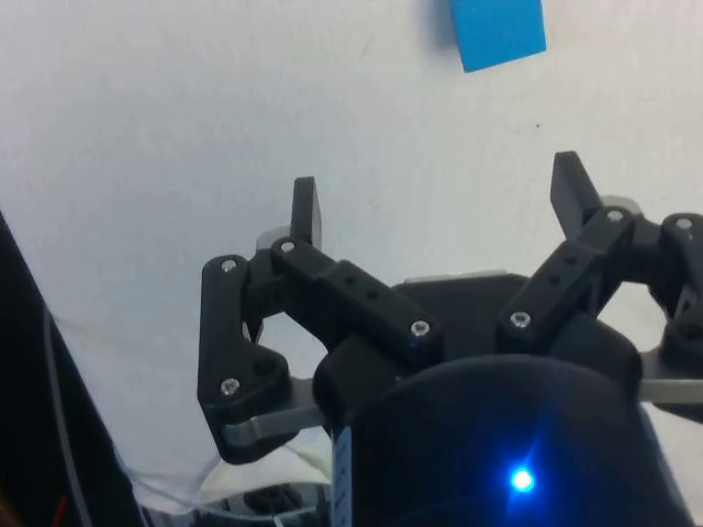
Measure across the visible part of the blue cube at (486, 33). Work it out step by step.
True size ~ 5.1 cm
Opposite edges: (455, 36), (543, 29)
Size in the image = sqrt((543 - 455)**2 + (36 - 29)**2) = 88 px
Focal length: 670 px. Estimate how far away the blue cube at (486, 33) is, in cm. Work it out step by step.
Distance from the camera = focal length * true size / size in the image = 670 * 5.1 / 88 = 38.8 cm
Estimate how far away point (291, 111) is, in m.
0.488
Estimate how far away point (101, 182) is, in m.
0.532
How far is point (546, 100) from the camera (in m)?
0.479
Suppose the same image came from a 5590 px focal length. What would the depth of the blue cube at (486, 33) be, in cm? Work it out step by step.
Distance from the camera = focal length * true size / size in the image = 5590 * 5.1 / 88 = 324.0 cm
